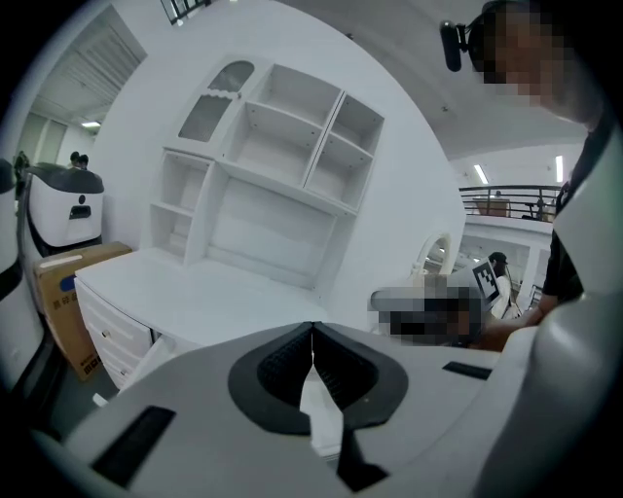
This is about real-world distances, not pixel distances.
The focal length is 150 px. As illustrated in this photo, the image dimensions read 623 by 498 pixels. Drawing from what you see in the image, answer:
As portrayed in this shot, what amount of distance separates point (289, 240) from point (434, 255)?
1517 mm

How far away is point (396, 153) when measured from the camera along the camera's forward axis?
35.78 inches

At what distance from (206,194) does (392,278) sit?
1.336 meters

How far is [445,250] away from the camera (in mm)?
1306

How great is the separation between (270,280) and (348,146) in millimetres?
852

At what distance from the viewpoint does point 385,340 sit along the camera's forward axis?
2.84 inches

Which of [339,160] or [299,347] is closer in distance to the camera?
[299,347]

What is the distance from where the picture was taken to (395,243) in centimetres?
103.1

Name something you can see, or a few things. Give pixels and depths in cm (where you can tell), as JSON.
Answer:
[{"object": "box", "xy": [63, 291]}, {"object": "shelves", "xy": [291, 146], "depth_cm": 77.5}]

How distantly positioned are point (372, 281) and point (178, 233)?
4.389ft

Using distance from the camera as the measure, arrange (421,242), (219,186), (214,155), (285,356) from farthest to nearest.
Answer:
(421,242) > (219,186) > (214,155) > (285,356)

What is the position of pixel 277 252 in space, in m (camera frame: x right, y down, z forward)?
(-0.201, 0.016, 0.879)

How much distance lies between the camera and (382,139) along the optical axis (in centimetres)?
64.8

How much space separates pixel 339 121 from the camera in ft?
2.585

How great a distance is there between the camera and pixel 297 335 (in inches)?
3.34

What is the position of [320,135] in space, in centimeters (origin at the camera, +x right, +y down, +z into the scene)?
(4.5, -53.0, 58.1)

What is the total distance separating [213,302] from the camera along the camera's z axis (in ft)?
1.479

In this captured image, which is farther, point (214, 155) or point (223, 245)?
point (223, 245)
